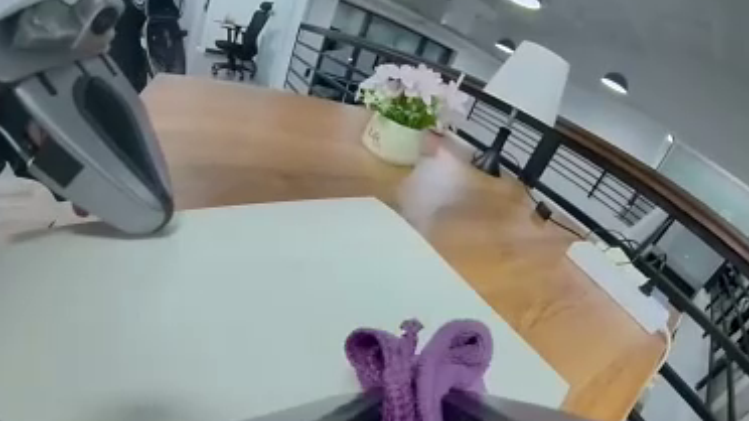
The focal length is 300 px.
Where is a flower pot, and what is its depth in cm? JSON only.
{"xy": [391, 142], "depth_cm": 57.3}
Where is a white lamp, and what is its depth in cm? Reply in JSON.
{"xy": [528, 81], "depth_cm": 69.7}
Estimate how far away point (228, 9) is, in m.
3.472
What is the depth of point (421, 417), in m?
0.098
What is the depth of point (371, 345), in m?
0.116
